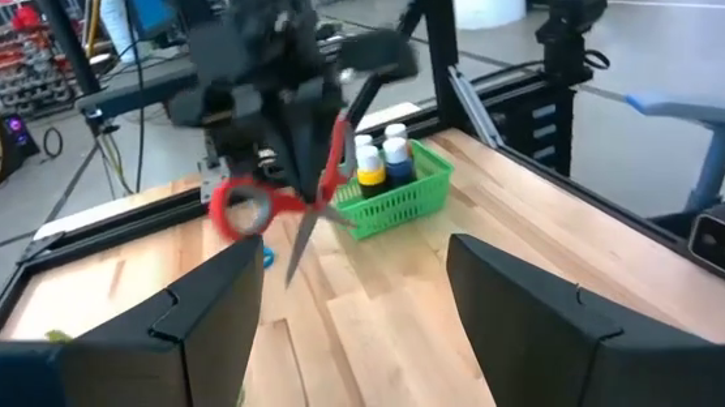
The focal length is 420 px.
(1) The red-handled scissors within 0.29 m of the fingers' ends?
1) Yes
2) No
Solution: 1
